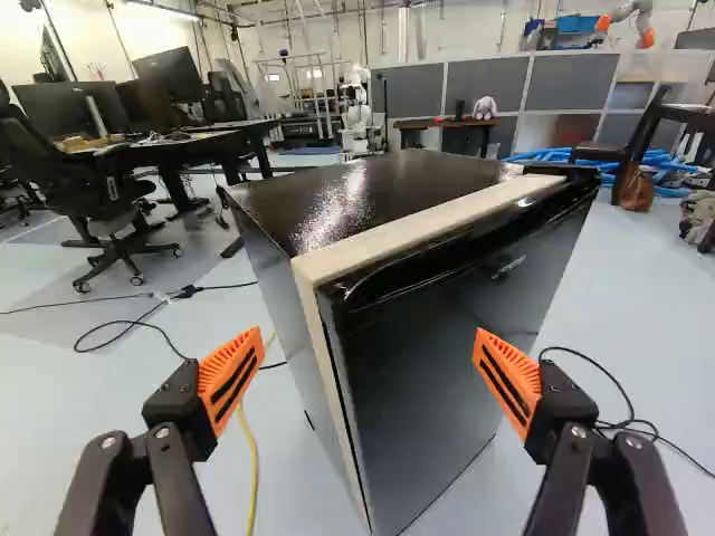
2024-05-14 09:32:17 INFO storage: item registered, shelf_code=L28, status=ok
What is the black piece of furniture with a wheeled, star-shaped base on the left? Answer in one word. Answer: Chair
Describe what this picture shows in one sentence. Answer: Two orange-tipped gripper fingers face a small black fridge standing on the pale floor of a lab, with desks, chairs and partitions behind it.
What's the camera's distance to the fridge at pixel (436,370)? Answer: about 13.7 in
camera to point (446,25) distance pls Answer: about 219.1 in
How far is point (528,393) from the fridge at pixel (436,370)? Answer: about 9.4 in
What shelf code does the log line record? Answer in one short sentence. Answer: The shelf code recorded is L28.
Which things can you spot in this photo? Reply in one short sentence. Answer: I can see a black mini fridge, two orange gripper fingers, office chairs, desks, monitors, cables and grey partitions.
